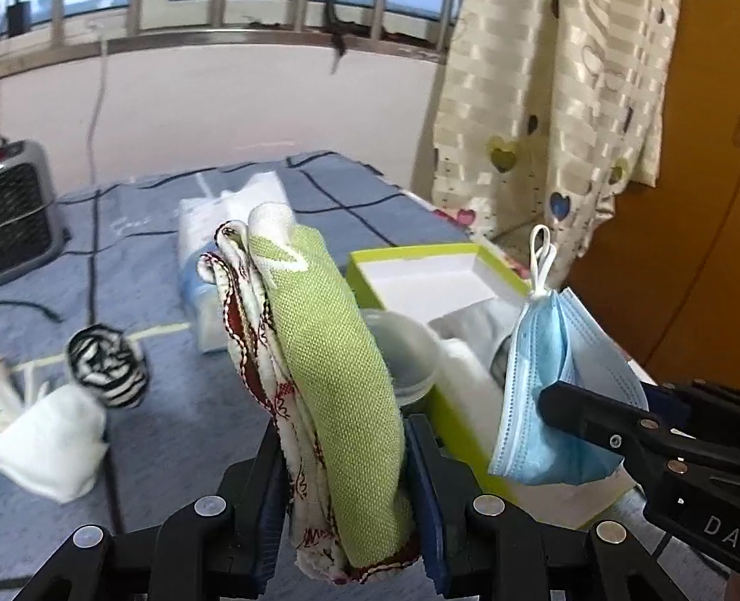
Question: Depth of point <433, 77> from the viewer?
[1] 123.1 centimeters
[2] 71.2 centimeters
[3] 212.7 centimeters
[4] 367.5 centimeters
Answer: 2

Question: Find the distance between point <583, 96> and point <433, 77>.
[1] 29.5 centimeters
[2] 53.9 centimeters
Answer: 1

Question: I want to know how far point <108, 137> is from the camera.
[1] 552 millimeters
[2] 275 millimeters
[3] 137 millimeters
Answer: 1

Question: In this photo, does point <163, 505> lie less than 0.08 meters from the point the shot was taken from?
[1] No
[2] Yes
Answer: 1

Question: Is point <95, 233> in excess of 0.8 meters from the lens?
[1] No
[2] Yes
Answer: 1

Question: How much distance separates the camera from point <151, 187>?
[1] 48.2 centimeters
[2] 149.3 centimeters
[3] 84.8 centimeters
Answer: 1

